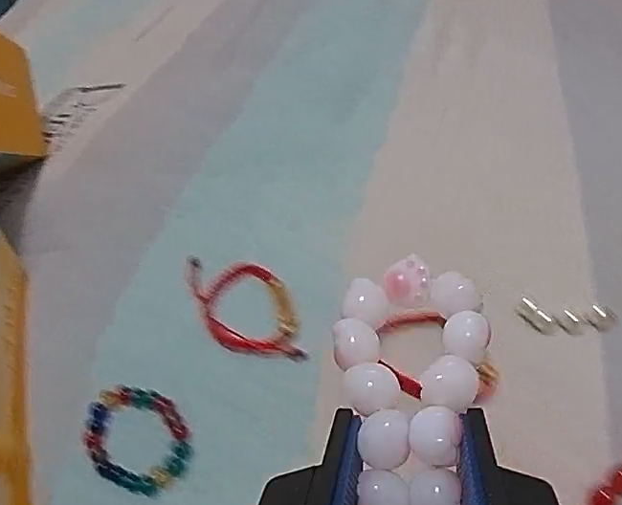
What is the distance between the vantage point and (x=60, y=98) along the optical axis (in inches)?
26.63

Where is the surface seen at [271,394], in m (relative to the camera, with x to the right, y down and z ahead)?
(-0.023, 0.076, 0.313)

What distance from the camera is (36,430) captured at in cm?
33.0

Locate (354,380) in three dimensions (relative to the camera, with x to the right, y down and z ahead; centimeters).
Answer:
(0.9, 2.8, 12.5)

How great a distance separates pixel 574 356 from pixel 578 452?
0.189 ft

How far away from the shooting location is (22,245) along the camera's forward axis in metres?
0.462

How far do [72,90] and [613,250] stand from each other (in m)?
0.639

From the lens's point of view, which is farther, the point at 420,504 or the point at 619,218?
the point at 619,218

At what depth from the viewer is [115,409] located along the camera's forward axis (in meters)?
0.327

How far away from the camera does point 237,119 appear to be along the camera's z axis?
53.3 centimetres

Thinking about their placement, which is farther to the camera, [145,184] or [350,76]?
[350,76]

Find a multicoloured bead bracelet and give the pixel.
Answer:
(137, 442)

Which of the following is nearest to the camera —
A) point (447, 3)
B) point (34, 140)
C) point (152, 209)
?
point (152, 209)

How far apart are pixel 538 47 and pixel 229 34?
14.49 inches

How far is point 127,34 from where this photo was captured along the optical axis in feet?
2.550

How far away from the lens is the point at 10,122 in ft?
1.555

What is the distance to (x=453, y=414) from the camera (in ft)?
0.378

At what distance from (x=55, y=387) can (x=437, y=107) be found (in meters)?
0.372
